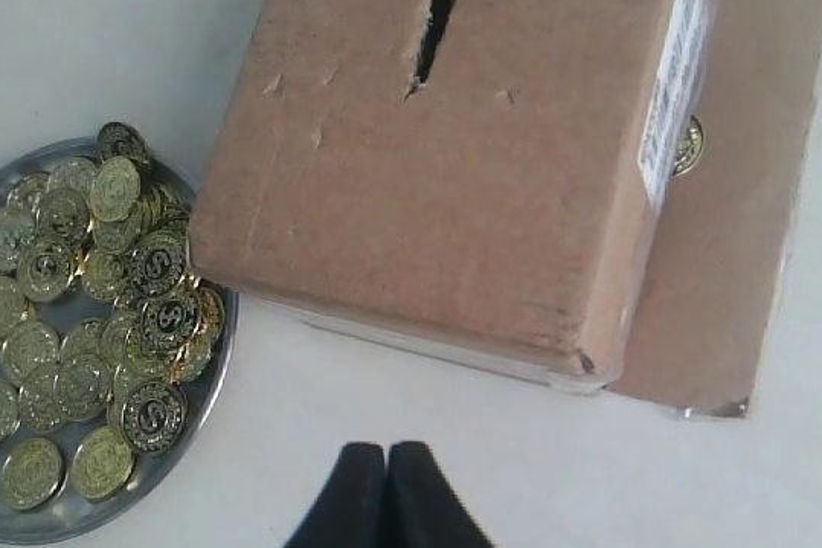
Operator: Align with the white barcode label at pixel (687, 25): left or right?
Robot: Right.
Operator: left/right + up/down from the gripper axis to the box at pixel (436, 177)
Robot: Right: 1.6 centimetres, then up: 2.7 centimetres.
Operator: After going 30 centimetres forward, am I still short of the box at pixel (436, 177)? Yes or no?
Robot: No.
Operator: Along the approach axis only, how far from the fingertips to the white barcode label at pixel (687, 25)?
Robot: Roughly 15.3 centimetres.
